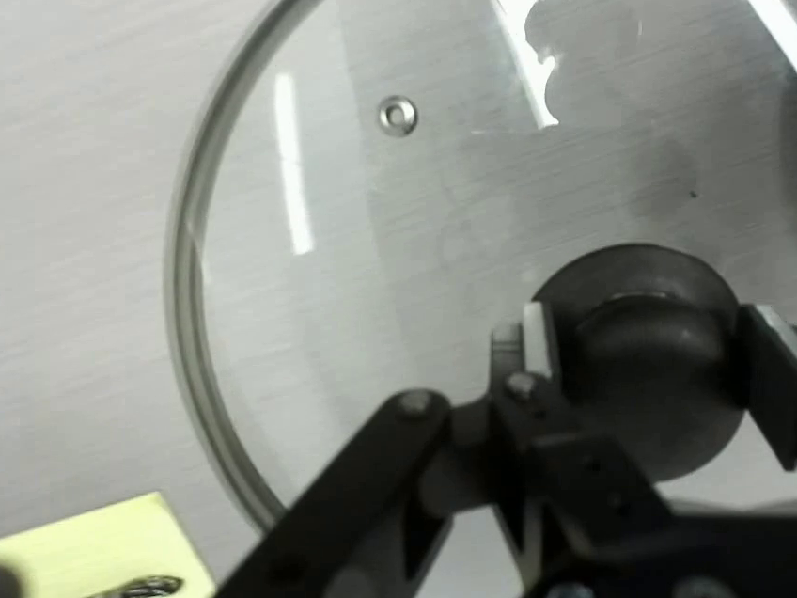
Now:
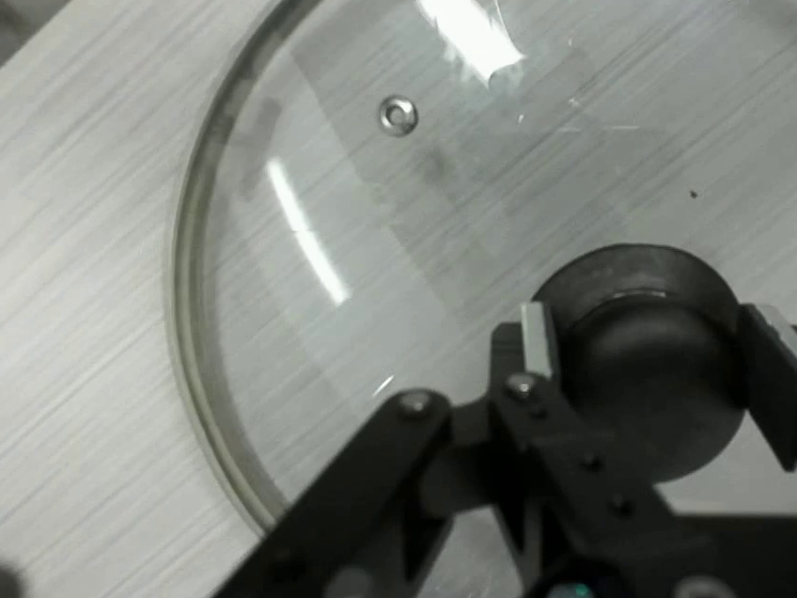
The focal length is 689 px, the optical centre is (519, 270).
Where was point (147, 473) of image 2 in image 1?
[163, 170]
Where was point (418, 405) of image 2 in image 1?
on the gripper
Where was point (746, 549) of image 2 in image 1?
on the gripper
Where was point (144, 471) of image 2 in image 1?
[162, 169]
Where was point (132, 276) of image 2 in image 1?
[198, 47]
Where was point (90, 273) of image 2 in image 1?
[174, 35]
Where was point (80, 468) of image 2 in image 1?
[123, 153]
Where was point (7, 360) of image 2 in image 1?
[103, 70]
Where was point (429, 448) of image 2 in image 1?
on the gripper
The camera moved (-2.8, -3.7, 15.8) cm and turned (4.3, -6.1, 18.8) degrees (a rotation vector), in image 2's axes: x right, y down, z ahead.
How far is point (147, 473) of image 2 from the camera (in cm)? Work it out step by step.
Same point in image 1: (163, 170)
Lens distortion: small
With the camera's turn undone = (163, 170) rotated by (-4.3, 6.1, -18.8) degrees = (247, 327)
Parallax in y = 327 - 473 = -146 px
Pixels from centre = 327 - 270 = 57 px
Depth = (focal length * move down - pixels from centre * move ahead) / parallax = (689 * (-3.7) - 57 * 15.8) / (-146) = (-2549.3 - 900.6) / (-146) = -3449.9 / (-146) = 23.6 cm
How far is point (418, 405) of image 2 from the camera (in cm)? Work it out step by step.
Same point in image 1: it moves with the camera, so can't triangulate
Estimated depth ≈ 11.6 cm
